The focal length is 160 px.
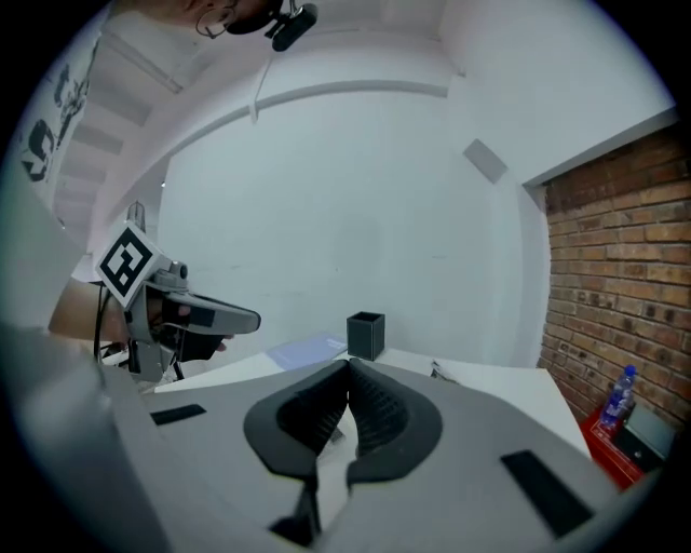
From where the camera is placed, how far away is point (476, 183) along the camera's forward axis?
708mm

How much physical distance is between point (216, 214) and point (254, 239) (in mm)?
393

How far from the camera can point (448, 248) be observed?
74.4 cm

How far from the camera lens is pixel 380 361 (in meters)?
0.451

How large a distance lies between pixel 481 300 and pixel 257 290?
4.075 ft

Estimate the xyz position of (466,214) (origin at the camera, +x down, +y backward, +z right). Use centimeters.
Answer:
(-32.4, -72.5, 63.9)

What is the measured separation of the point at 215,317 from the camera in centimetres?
13.8

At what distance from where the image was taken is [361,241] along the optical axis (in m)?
0.789

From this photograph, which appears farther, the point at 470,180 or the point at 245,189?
the point at 245,189

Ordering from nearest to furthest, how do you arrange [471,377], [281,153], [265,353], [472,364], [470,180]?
1. [471,377]
2. [472,364]
3. [265,353]
4. [470,180]
5. [281,153]

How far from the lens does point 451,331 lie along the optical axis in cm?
75.5

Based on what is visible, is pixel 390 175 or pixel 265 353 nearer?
pixel 265 353

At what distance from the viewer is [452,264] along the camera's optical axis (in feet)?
2.441

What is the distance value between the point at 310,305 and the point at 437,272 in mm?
670

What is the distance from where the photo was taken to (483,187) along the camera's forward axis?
0.705 m

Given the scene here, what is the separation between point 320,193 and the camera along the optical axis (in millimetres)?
802

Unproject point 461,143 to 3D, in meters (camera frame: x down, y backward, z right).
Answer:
(-0.784, -0.687, 0.679)

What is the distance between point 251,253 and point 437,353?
1183 mm

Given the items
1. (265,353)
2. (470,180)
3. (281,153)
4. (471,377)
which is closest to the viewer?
(471,377)

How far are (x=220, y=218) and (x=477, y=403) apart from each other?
50.36 inches

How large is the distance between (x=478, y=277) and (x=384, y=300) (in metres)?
0.531

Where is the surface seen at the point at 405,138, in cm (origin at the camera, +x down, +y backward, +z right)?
(-77.7, -73.9, 33.2)

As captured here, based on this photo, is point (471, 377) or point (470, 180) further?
point (470, 180)
